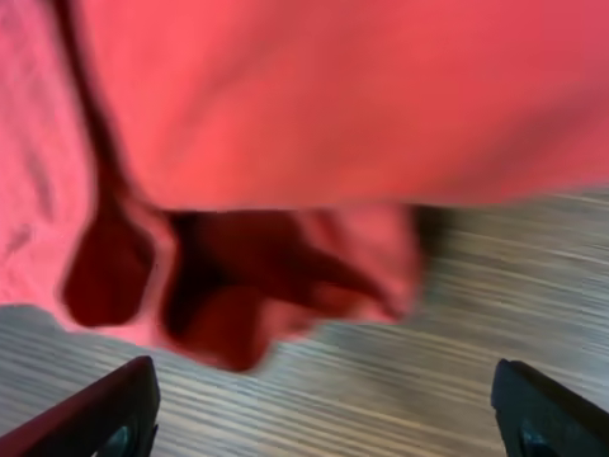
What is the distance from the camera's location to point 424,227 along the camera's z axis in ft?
0.35

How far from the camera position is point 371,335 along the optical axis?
0.12m

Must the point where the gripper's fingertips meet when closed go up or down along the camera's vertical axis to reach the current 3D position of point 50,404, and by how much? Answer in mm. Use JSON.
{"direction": "down", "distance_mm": 49}

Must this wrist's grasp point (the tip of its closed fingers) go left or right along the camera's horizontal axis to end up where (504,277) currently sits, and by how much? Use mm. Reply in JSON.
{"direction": "right", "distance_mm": 45}

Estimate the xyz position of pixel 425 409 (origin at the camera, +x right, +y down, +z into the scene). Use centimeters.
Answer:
(3.8, 5.7, 12.7)

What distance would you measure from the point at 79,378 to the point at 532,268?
188 millimetres

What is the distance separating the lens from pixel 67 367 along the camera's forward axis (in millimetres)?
188

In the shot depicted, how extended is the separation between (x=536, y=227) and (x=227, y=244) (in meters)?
0.08

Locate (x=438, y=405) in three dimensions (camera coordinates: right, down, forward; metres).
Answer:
(0.042, 0.055, 0.125)

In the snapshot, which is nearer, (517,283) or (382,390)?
(517,283)

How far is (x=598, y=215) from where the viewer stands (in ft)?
0.29

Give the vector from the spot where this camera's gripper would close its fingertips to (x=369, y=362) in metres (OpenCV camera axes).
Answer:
(0.014, 0.008, 0.034)

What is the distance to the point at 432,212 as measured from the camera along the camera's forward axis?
0.341 feet

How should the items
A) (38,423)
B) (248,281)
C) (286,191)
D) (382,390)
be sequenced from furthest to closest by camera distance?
(382,390) > (248,281) > (286,191) > (38,423)

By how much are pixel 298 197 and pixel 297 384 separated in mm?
80

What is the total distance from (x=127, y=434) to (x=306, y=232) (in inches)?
2.24

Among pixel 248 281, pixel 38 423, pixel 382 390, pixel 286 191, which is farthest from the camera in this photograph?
pixel 382 390

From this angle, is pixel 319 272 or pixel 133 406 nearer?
pixel 133 406

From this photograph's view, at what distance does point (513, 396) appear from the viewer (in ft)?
0.27

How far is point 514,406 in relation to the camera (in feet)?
0.27

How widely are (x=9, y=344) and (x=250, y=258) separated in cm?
15.6

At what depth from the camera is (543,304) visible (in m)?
0.10

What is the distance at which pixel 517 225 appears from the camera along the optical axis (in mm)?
97

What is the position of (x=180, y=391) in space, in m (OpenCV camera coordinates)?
(-0.049, 0.065, 0.167)

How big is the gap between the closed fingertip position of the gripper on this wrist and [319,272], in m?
0.03

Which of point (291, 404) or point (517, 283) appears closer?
point (517, 283)
